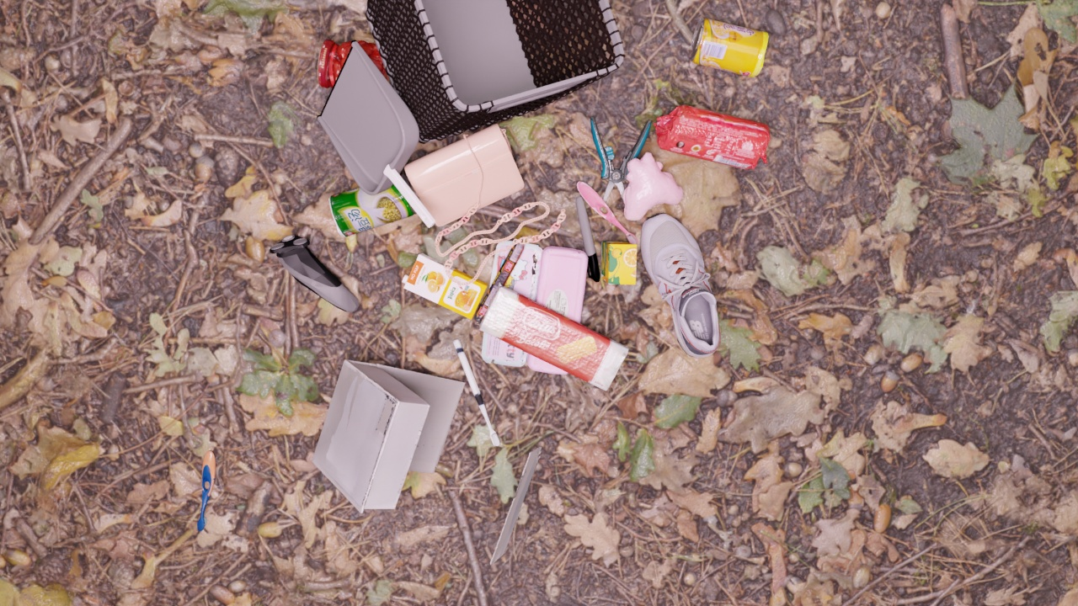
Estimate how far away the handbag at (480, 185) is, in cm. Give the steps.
Opposite edges: (417, 215), (516, 165)
True size: about 16.2 cm
Size in pixels = sqrt((516 - 417)^2 + (215 - 165)^2) = 111 px
Focal length: about 770 px
Depth = focal length * true size / size in pixels = 770 * 16.2 / 111 = 112.4 cm
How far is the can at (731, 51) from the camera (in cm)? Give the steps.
Opposite edges: (695, 39), (765, 55)
True size: about 10.8 cm
Size in pixels = sqrt((765 - 695)^2 + (55 - 39)^2) = 72 px
Depth = focal length * true size / size in pixels = 770 * 10.8 / 72 = 115.5 cm
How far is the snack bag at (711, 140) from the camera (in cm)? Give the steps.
Opposite edges: (654, 123), (767, 149)
True size: about 17.6 cm
Size in pixels = sqrt((767 - 654)^2 + (149 - 123)^2) = 116 px
Depth = focal length * true size / size in pixels = 770 * 17.6 / 116 = 116.8 cm
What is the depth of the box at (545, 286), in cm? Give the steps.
Opposite edges: (551, 246), (534, 371)
True size: about 19.9 cm
Size in pixels = sqrt((551 - 534)^2 + (371 - 246)^2) = 126 px
Depth = focal length * true size / size in pixels = 770 * 19.9 / 126 = 121.6 cm
